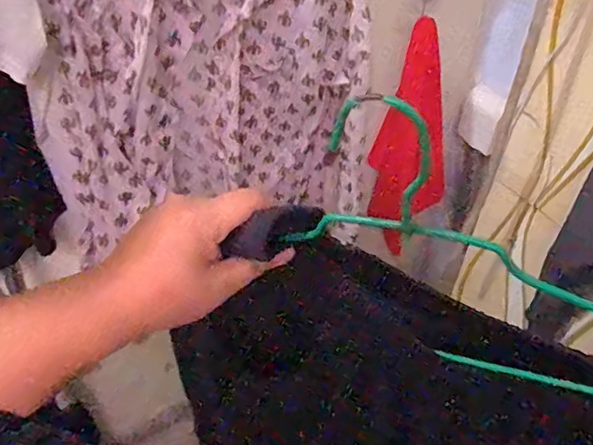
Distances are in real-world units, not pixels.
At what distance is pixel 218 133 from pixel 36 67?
0.817 feet

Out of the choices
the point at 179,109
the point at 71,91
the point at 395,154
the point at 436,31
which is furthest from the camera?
the point at 395,154

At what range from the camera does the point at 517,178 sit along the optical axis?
100.3cm

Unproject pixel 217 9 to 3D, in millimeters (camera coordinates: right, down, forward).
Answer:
(-100, -276, 687)

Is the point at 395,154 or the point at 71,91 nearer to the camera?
the point at 71,91

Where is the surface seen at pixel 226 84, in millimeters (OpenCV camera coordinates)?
(-96, -193, 746)

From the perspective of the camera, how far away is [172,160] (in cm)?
79.3

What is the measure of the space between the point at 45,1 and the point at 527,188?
2.733 feet

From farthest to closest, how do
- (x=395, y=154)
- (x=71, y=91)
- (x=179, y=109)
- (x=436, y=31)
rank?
(x=395, y=154)
(x=436, y=31)
(x=179, y=109)
(x=71, y=91)

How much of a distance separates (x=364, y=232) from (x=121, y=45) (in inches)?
21.08

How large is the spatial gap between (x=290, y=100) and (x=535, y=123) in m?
0.452

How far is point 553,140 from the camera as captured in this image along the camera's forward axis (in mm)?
902

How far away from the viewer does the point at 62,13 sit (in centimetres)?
61.8

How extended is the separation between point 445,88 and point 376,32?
0.580 feet

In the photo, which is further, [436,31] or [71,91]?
[436,31]

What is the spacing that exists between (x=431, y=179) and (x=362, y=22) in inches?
16.49

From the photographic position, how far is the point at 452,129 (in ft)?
3.425

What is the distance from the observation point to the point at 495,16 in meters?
0.936

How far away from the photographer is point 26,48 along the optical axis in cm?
61.9

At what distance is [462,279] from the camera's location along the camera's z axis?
1.155 m

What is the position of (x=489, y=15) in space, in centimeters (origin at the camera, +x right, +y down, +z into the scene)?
(34.8, -37.3, 93.7)

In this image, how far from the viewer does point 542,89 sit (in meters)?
0.890
